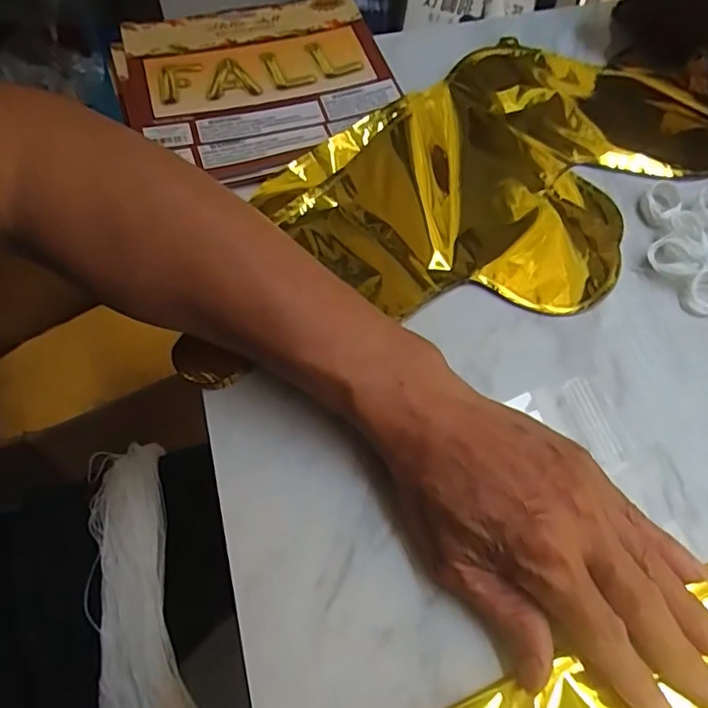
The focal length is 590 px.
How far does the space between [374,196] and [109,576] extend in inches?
13.69

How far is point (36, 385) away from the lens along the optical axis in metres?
0.918

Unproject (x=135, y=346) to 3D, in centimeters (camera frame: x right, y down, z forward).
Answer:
(-33.4, -1.1, 90.8)

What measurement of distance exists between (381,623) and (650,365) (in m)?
0.212

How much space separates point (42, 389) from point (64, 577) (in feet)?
1.864

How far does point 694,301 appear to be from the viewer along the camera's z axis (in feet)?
1.173

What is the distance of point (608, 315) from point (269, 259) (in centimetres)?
21.1

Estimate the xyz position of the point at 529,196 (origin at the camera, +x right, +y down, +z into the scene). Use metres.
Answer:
(0.123, -0.111, 0.410)

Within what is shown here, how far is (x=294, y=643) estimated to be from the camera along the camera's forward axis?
0.268 m

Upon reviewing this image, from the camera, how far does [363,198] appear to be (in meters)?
0.402

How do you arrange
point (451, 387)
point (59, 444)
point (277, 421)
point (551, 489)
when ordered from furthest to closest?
1. point (59, 444)
2. point (277, 421)
3. point (451, 387)
4. point (551, 489)

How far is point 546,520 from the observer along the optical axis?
24.3cm

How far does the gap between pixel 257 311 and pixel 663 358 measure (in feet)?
0.785

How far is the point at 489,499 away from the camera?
250mm

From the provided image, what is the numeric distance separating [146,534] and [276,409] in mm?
217

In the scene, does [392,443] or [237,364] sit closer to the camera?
[392,443]

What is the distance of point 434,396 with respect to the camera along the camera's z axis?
281mm

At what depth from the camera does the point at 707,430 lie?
0.318m

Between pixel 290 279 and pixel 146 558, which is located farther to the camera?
pixel 146 558

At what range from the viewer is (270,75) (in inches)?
18.15

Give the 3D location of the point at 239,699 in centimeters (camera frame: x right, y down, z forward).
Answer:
(-9.6, 29.0, 49.4)

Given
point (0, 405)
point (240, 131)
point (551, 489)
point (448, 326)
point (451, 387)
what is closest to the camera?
point (551, 489)
